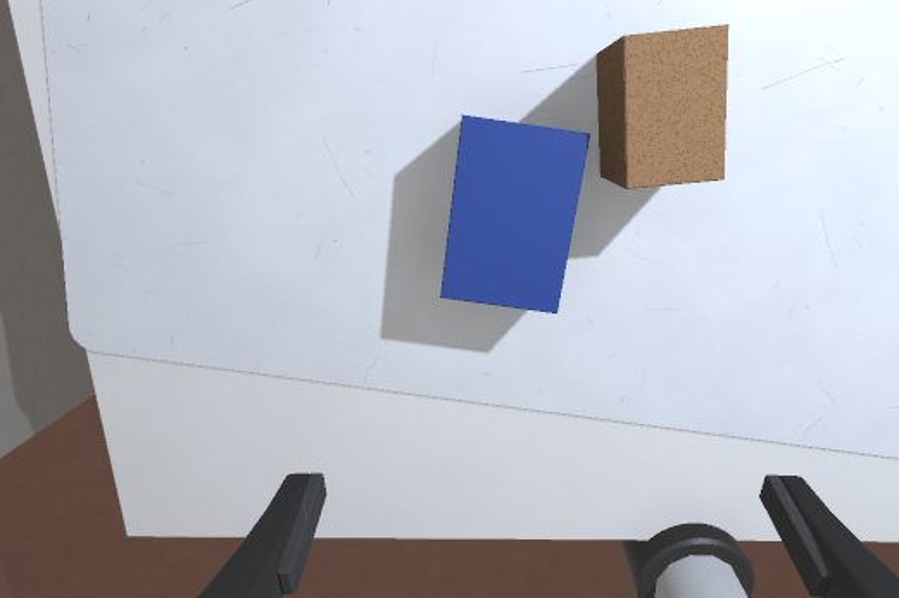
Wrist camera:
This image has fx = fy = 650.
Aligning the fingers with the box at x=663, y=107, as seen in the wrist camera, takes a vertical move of 2 cm up.
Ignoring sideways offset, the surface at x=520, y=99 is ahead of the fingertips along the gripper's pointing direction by 34 cm.
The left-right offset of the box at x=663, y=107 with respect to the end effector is 8 cm to the right.
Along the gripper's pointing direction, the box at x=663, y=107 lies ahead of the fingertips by 25 cm.
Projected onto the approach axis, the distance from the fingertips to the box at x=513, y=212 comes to 27 cm.
